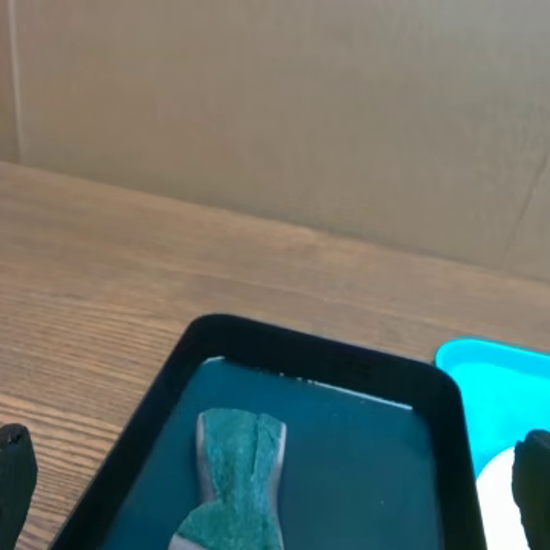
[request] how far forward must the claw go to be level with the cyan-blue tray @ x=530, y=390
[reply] About 24.9 centimeters along the axis.
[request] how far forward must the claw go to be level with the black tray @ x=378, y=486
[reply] About 13.8 centimeters along the axis.
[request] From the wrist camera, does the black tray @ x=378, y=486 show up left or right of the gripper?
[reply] Easy: right.
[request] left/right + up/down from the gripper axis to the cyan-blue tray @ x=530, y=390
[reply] The gripper should go 20.6 centimeters to the right and 18.8 centimeters down.
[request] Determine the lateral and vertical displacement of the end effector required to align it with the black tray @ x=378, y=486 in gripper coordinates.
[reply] The alignment correction needed for the black tray @ x=378, y=486 in the gripper's frame is 6.0 centimeters to the right and 16.9 centimeters down.
